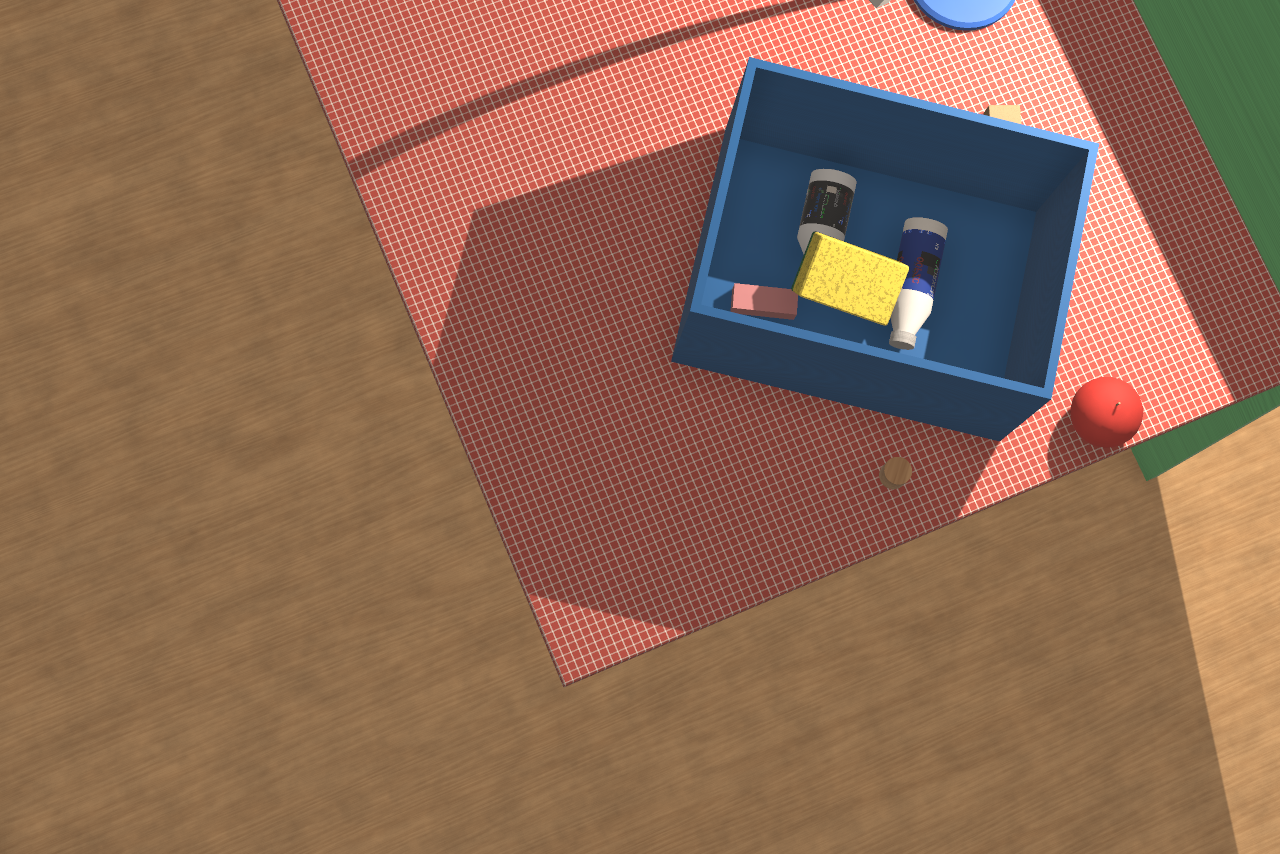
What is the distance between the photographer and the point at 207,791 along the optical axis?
2959mm

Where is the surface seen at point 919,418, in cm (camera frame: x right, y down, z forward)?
(32.8, -1.0, 234.7)

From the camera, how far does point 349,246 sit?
3.155m

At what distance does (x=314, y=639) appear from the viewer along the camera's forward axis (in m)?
3.019

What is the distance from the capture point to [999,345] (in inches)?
93.98

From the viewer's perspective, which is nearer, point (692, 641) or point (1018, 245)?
point (1018, 245)

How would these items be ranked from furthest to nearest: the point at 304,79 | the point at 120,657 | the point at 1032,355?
the point at 304,79 > the point at 120,657 > the point at 1032,355

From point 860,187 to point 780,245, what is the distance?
12.4 centimetres

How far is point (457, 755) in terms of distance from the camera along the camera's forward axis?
2999 millimetres

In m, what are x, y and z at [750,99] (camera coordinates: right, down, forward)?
(0.127, -0.376, 2.295)

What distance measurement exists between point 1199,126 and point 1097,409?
0.482 metres

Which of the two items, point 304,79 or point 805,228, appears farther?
point 304,79

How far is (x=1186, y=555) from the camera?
10.341 feet

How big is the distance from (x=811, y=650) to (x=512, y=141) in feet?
3.441

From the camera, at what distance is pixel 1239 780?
3082mm

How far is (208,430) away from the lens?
3.075 m

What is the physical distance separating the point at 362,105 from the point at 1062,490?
1349 millimetres
